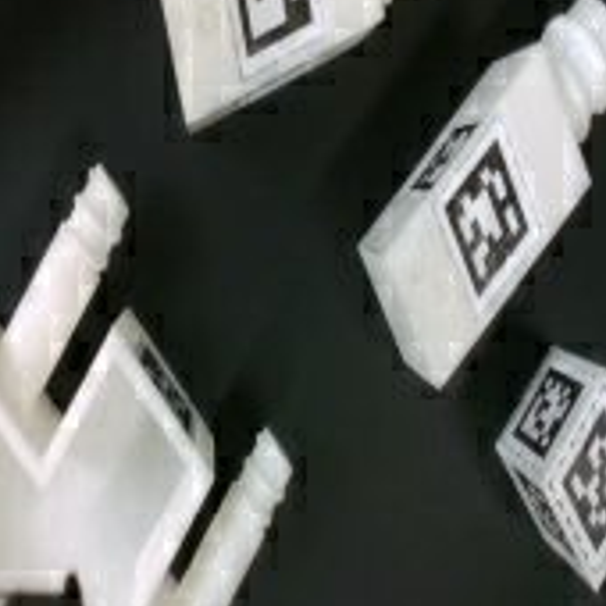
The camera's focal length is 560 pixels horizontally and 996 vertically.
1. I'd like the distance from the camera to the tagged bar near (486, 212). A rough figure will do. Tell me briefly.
The tagged bar near (486, 212) sits about 177 millimeters away.
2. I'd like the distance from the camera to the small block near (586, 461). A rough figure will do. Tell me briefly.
The small block near (586, 461) sits about 187 millimeters away.
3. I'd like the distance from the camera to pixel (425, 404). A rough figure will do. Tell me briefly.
Pixel (425, 404) sits about 209 millimeters away.
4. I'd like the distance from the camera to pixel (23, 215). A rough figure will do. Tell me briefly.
Pixel (23, 215) sits about 182 millimeters away.
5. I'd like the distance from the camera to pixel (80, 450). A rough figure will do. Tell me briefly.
Pixel (80, 450) sits about 185 millimeters away.
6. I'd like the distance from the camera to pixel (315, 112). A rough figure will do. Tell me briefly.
Pixel (315, 112) sits about 196 millimeters away.
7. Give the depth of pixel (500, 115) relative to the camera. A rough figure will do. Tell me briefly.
Around 176 millimeters.
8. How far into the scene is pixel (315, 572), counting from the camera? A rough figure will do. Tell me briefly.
It's roughly 205 millimeters from the lens.
